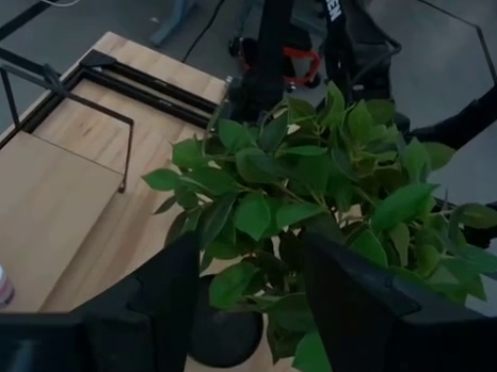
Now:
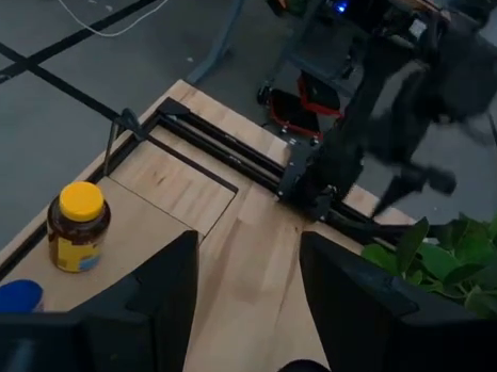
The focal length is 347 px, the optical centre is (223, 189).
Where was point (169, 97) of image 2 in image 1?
[93, 49]
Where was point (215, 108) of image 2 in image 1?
[147, 55]
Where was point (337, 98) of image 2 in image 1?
[308, 38]
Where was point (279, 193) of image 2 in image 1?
[211, 129]
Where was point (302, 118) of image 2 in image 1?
[275, 65]
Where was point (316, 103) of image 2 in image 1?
[287, 47]
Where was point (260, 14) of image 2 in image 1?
out of view
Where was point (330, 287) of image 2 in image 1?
on the gripper
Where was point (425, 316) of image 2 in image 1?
on the gripper
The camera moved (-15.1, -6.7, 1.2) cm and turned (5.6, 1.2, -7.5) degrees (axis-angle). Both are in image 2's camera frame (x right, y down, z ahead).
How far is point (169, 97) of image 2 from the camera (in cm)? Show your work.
Same point in image 1: (93, 49)
Lens distortion: small
With the camera's turn undone = (93, 49) rotated by (-5.6, -1.2, 7.5) degrees = (106, 71)
Disparity in x = 106 − 169 = -63 px
Pixels from centre = 106 − 223 = -117 px
Depth = (focal length × move right − pixels from centre × move ahead) ÷ disparity = (347 × (-15.1) − (-117) × 1.2) ÷ (-63) = (-5239.7 − (-140.4)) ÷ (-63) = -5099.3 ÷ (-63) = 80.9 cm
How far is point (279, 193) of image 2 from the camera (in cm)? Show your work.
Same point in image 1: (211, 129)
Lens distortion: small
With the camera's turn undone = (211, 129) rotated by (-5.6, -1.2, 7.5) degrees = (210, 162)
Disparity in x = 210 − 279 = -69 px
Pixels from centre = 210 − 223 = -13 px
Depth = (focal length × move right − pixels from centre × move ahead) ÷ disparity = (347 × (-15.1) − (-13) × 1.2) ÷ (-69) = (-5239.7 − (-15.6)) ÷ (-69) = -5224.1 ÷ (-69) = 75.7 cm
